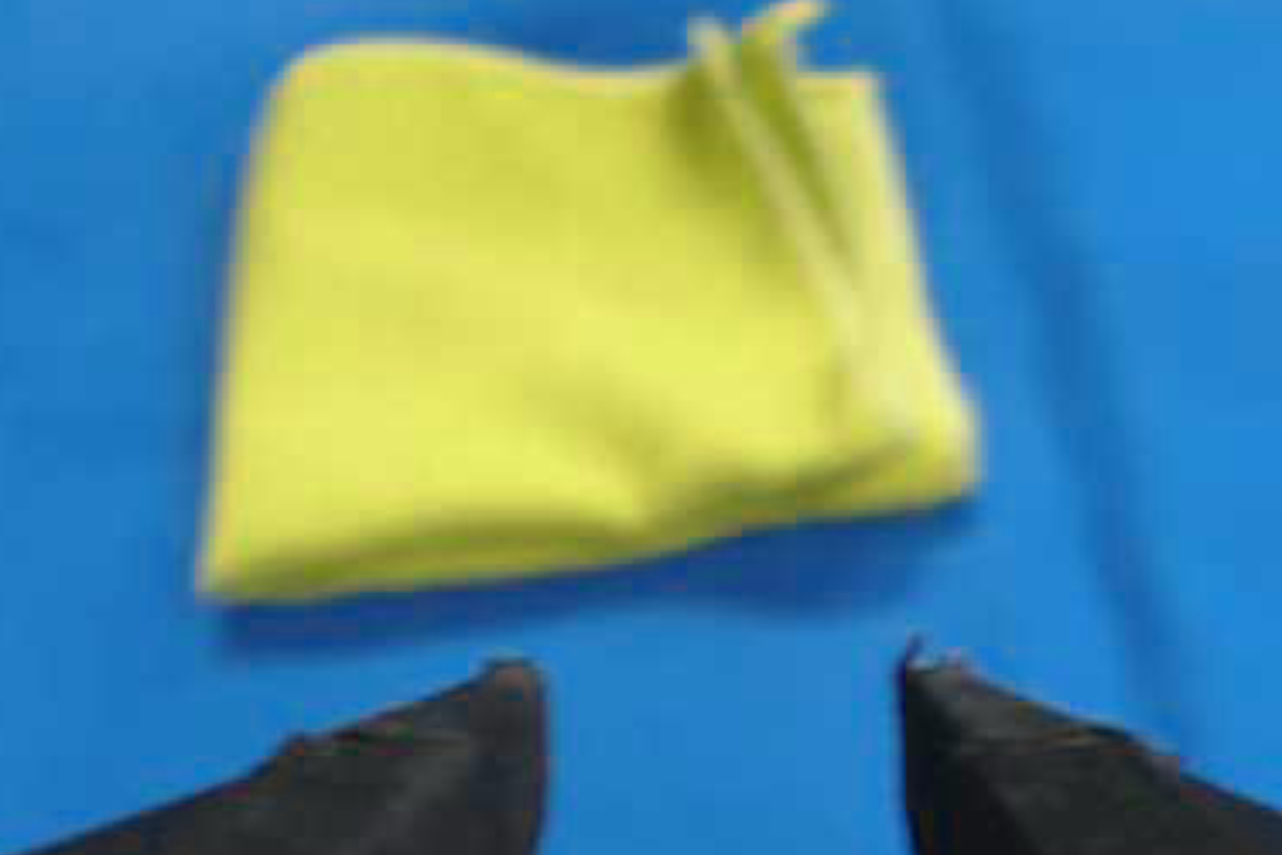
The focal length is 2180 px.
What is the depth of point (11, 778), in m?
0.415
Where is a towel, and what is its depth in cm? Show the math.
Location: (572, 309)
Edge pixels: (221, 332), (922, 259)
Apparent span = sqrt((922 - 221)^2 + (332 - 259)^2) = 705 px
Actual span ≈ 14.9 cm
Distance from the camera = focal length * actual span / apparent span = 2180 * 14.9 / 705 = 46.1 cm
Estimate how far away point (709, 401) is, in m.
0.434
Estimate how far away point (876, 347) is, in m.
0.436
